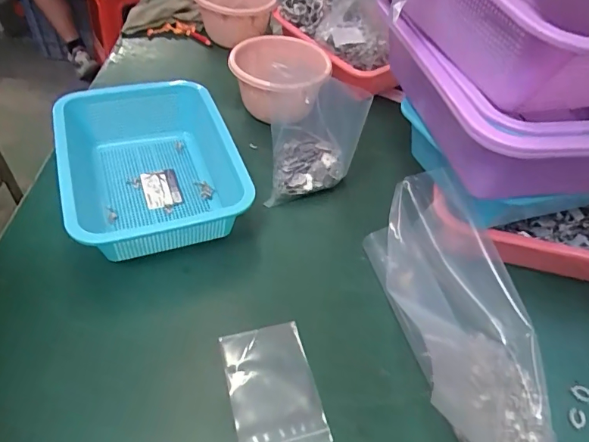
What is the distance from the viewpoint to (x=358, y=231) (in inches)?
21.68

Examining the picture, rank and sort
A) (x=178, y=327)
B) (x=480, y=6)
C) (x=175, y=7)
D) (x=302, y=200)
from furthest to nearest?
(x=175, y=7)
(x=302, y=200)
(x=178, y=327)
(x=480, y=6)

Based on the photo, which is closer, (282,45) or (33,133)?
(282,45)

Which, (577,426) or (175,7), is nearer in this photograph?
(577,426)

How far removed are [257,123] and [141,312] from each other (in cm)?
35.0

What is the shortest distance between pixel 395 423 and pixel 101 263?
13.40 inches

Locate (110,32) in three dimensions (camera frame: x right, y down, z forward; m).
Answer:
(-0.634, -0.650, 1.566)

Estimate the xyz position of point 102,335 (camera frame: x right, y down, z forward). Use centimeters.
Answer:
(-18.5, 11.1, 43.8)

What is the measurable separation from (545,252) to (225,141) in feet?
1.246

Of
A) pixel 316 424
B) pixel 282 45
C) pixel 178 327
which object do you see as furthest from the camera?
pixel 282 45

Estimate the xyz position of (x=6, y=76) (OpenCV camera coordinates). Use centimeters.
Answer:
(-106.7, -53.7, 167.9)

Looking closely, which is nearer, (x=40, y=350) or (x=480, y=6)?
(x=480, y=6)

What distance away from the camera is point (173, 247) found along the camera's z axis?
0.512 metres

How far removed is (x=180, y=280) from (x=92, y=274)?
91mm

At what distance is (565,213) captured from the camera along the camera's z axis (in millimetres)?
524

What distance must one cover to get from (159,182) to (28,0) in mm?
1593

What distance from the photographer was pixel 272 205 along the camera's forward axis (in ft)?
1.927

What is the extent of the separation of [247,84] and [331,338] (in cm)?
36.9

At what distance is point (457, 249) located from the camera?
0.490 metres

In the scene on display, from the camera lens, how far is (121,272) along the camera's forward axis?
49.0 centimetres

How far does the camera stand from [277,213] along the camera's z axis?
581 millimetres

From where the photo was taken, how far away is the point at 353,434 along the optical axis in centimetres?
40.4

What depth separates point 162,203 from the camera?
561mm
